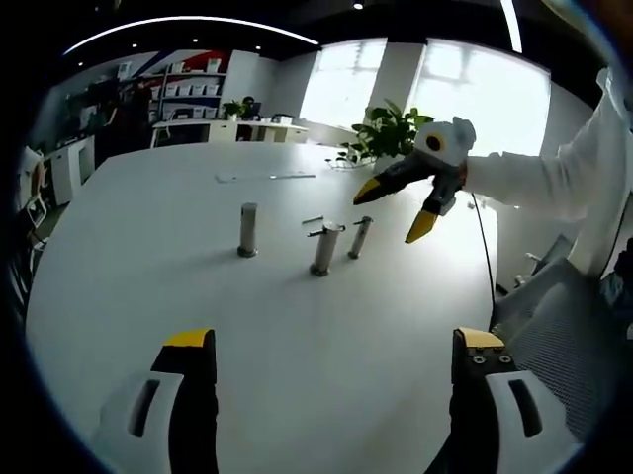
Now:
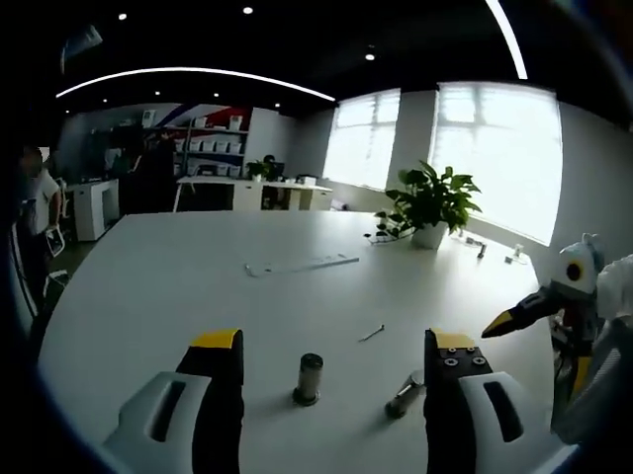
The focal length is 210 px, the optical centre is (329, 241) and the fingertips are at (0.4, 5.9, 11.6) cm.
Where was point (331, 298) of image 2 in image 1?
[284, 198]
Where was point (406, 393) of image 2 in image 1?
[323, 246]
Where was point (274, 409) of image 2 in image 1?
[222, 259]
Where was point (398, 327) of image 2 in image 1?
[336, 219]
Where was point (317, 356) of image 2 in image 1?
[255, 206]
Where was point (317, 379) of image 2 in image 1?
[253, 231]
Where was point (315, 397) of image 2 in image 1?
[253, 251]
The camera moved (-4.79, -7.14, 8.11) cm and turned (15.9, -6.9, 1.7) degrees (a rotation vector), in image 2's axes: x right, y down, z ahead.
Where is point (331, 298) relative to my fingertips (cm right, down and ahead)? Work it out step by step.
Same point in image 1: (284, 198)
Lens distortion: too large to triangulate
Depth ≈ 36.5 cm
Right of the camera ≈ 0.4 cm
Down from the camera ≈ 10.3 cm
From the fingertips = (right, down, depth) - fingertips = (0.4, 10.3, 36.5) - (0.4, 5.9, 11.6) = (0.0, 4.4, 24.9) cm
Would the fingertips close on that exact spot? no
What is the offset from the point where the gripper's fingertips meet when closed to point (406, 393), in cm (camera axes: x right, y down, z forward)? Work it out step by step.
Same point in image 1: (323, 246)
Lens distortion: too large to triangulate
Depth ≈ 13.9 cm
Right of the camera ≈ 6.8 cm
Down from the camera ≈ 13.4 cm
From the fingertips = (right, down, depth) - fingertips = (6.8, 13.4, 13.9) - (0.4, 5.9, 11.6) = (6.4, 7.5, 2.3) cm
Would the fingertips close on that exact spot? no
